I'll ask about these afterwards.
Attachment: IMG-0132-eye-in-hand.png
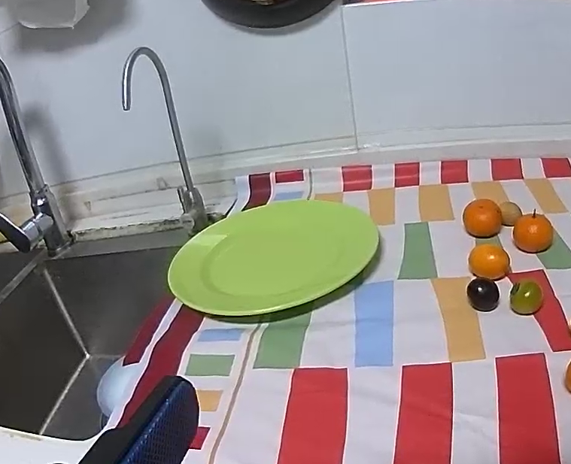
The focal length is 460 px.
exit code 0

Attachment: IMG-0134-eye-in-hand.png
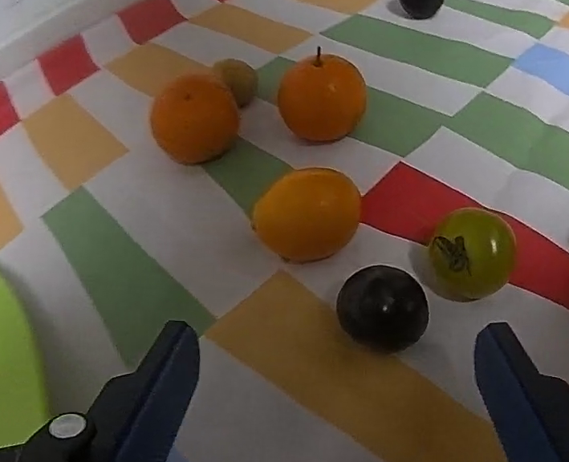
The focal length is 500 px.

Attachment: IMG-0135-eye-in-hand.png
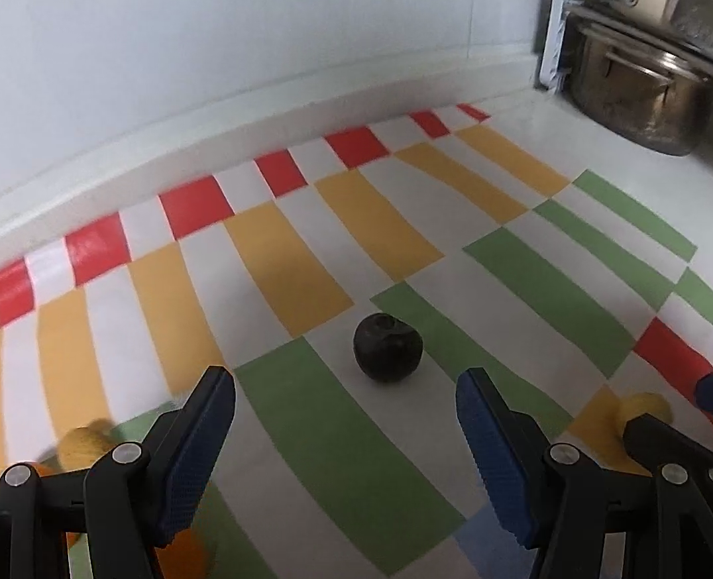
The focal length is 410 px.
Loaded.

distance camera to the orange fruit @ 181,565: 4 in
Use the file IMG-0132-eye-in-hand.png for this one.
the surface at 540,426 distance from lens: 9 in
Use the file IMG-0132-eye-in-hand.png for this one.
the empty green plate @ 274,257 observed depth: 19 in
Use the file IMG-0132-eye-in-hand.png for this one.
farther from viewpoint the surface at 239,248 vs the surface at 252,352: The surface at 239,248
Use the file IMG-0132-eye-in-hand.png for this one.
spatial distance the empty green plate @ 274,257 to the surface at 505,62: 16 in
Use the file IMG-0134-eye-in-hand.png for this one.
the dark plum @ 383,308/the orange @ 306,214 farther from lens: The orange
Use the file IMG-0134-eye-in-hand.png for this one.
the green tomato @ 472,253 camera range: 6 in
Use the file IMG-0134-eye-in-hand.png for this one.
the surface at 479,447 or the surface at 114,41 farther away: The surface at 114,41
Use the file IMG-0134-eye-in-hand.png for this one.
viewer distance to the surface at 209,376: 6 in
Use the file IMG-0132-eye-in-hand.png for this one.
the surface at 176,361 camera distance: 15 in
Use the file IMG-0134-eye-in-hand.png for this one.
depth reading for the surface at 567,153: 7 in
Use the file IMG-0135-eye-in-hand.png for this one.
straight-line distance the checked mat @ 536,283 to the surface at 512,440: 6 in
